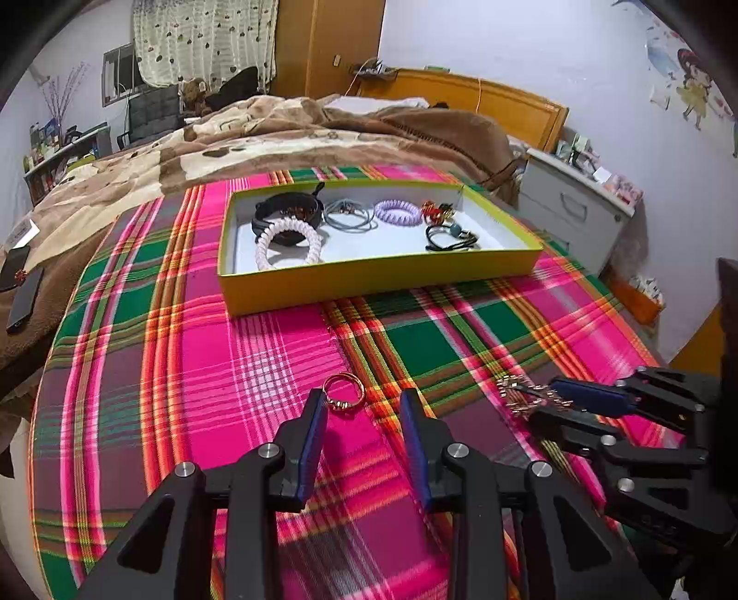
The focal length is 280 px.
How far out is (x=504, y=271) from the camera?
0.781 feet

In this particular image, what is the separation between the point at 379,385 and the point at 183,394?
0.113 m

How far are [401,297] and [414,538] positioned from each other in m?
0.159

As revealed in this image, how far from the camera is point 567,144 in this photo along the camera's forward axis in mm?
783

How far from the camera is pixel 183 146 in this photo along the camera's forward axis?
67.2cm

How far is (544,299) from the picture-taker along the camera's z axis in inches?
9.17

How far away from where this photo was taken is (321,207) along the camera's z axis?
0.240 m

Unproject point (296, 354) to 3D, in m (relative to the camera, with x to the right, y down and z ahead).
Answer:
(-0.040, 0.018, 0.162)

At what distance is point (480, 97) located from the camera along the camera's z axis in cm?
100.5

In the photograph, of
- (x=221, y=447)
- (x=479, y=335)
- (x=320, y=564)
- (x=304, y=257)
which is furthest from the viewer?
(x=304, y=257)

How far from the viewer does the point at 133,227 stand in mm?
248

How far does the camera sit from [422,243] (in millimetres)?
261

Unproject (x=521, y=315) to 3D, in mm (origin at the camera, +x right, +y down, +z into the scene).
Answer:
(130, -6, 211)

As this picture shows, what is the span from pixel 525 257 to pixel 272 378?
236mm

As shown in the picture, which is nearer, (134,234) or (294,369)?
(294,369)

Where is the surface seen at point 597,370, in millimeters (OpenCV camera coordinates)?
(196, 40, 179)

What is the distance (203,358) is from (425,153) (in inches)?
34.47

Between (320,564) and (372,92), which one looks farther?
(372,92)

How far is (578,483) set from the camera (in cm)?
11.5

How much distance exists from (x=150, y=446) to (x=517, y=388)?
211mm

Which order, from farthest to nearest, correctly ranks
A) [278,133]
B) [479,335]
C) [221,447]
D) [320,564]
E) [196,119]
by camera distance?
1. [196,119]
2. [278,133]
3. [479,335]
4. [221,447]
5. [320,564]

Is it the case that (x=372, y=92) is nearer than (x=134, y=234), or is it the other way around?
(x=134, y=234)

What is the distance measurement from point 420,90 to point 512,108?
0.624 meters
